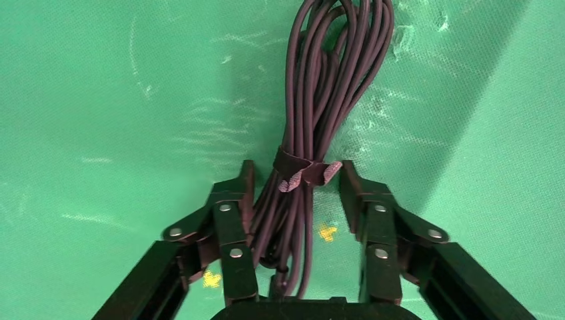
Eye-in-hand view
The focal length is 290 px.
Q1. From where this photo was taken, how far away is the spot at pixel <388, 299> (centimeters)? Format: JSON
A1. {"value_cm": 7.9}

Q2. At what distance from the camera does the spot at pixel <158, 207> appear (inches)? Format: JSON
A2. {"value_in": 7.3}

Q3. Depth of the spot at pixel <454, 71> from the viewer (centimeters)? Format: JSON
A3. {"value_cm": 16.2}

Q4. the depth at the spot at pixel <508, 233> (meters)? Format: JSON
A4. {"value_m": 0.188}

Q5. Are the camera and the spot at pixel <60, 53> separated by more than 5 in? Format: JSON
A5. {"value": true}

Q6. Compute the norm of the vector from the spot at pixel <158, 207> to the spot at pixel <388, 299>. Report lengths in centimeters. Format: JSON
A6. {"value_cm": 15.1}

